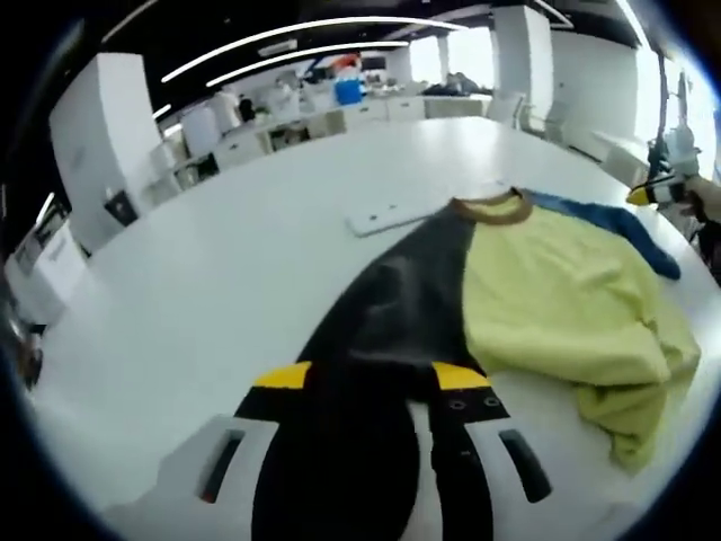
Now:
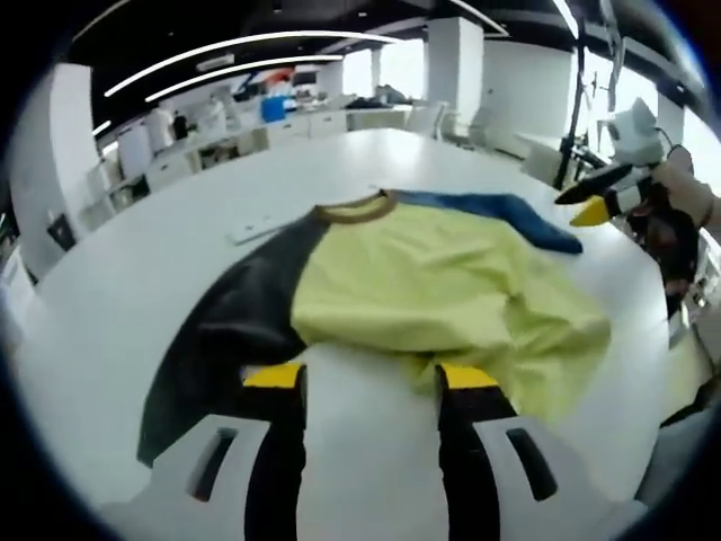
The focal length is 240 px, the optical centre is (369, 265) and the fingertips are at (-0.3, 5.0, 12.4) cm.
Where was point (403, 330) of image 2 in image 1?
[593, 363]
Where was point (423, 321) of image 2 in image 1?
[611, 353]
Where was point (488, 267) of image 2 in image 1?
[627, 291]
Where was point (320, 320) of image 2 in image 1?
[504, 347]
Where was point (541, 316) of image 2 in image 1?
[665, 346]
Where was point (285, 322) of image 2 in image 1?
[460, 348]
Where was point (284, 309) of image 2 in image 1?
[454, 329]
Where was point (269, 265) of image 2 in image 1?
[417, 268]
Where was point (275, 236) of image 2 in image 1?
[414, 231]
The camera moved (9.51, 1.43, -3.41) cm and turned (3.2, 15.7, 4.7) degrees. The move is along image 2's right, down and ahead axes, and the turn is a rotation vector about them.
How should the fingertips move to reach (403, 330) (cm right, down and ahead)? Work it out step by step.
Match in image 1: (593, 363)
Lens distortion: too large to triangulate
Estimated depth ≈ 14.8 cm
Right of the camera = (x - centre x) * depth / focal length = (403 - 369) * 14.8 / 240 = 2.1 cm
Down from the camera = (y - centre y) * depth / focal length = (330 - 265) * 14.8 / 240 = 4.0 cm
From the fingertips = (right, down, depth) - fingertips = (2.1, 4.0, 14.8) - (-0.3, 5.0, 12.4) = (2.4, -1.0, 2.4) cm
Between the fingers? no
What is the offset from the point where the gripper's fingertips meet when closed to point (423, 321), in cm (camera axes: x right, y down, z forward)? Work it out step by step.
Match in image 1: (611, 353)
Lens distortion: too large to triangulate
Estimated depth ≈ 14.2 cm
Right of the camera = (x - centre x) * depth / focal length = (423 - 369) * 14.2 / 240 = 3.2 cm
Down from the camera = (y - centre y) * depth / focal length = (321 - 265) * 14.2 / 240 = 3.3 cm
From the fingertips = (right, down, depth) - fingertips = (3.2, 3.3, 14.2) - (-0.3, 5.0, 12.4) = (3.5, -1.7, 1.8) cm
Between the fingers? no
